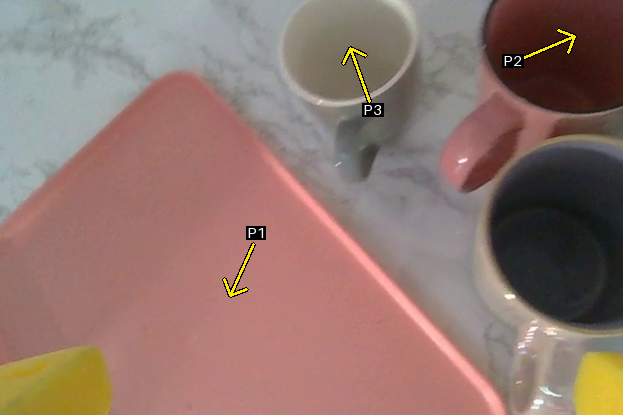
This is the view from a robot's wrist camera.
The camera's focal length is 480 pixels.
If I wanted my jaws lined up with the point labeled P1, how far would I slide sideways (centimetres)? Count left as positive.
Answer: 8.1
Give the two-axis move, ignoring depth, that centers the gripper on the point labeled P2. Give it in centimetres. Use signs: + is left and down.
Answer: -12.7, -4.1
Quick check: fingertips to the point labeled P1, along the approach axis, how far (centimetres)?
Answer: 21.1
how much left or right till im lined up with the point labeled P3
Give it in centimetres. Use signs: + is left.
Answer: -0.4
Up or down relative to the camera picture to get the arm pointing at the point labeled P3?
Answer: up
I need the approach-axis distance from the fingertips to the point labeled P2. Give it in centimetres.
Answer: 20.3
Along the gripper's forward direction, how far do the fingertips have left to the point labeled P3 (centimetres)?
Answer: 25.1
